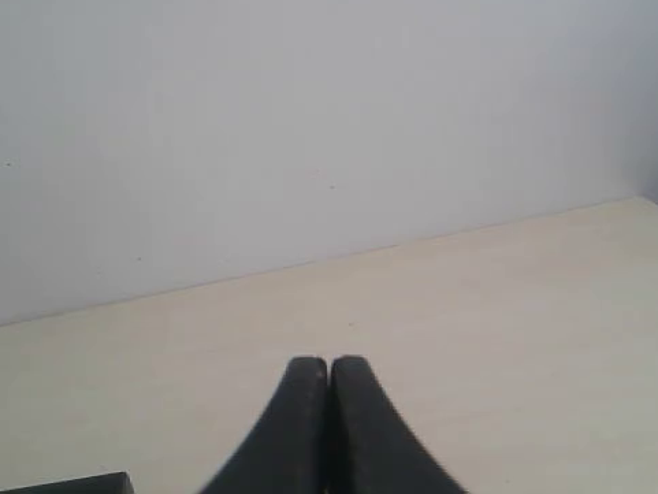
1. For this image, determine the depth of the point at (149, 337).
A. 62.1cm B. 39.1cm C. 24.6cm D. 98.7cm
A. 62.1cm
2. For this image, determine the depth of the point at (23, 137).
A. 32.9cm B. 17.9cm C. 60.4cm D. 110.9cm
C. 60.4cm
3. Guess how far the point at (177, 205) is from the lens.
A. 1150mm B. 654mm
B. 654mm
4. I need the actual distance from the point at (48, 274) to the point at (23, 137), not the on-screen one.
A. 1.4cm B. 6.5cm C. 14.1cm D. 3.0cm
C. 14.1cm
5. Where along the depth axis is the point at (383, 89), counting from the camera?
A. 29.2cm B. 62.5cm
B. 62.5cm
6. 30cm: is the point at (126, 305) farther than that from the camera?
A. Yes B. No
A. Yes
